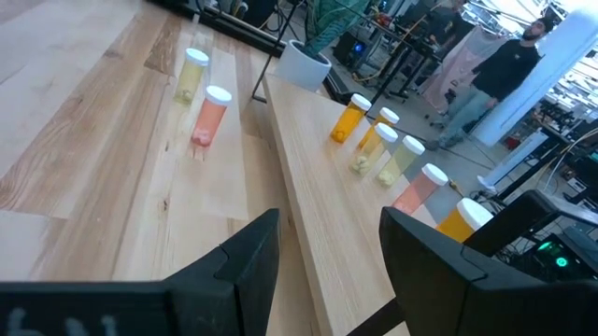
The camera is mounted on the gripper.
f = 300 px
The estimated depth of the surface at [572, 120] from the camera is 359.5 centimeters.
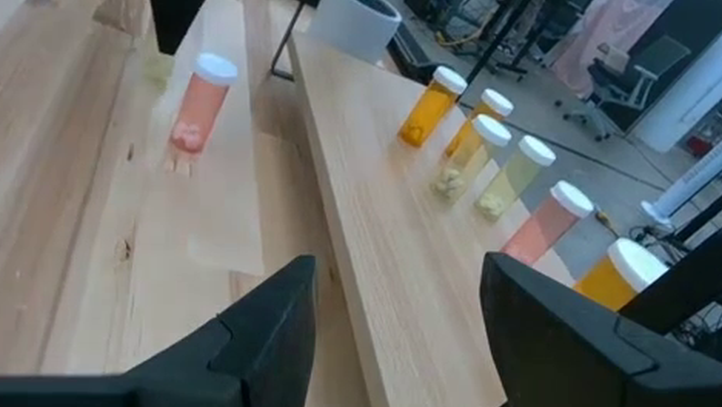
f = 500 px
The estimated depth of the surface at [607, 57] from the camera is 401.0 centimeters.
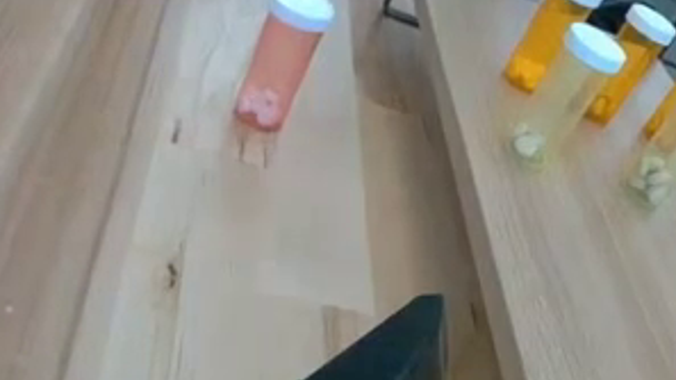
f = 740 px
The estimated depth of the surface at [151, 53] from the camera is 37.0 centimeters.
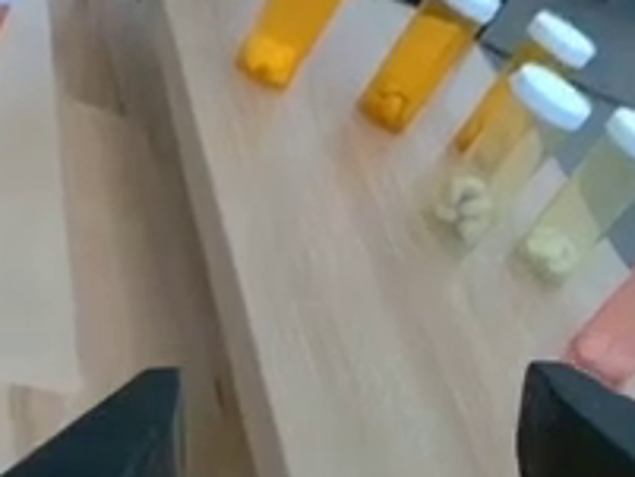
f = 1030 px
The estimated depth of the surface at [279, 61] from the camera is 37.6 centimeters.
